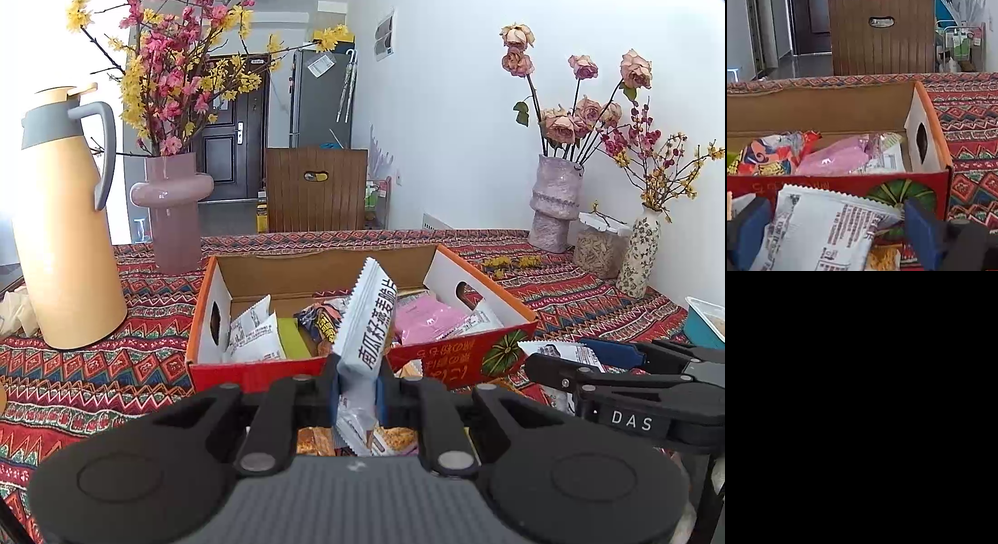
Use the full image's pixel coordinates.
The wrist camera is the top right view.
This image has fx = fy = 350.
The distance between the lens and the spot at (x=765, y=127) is 48 centimetres.
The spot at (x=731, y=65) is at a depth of 299 centimetres.
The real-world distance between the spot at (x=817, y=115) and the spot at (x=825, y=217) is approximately 34 centimetres.
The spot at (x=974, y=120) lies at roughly 50 centimetres from the camera.
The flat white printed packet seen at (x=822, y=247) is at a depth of 12 centimetres.
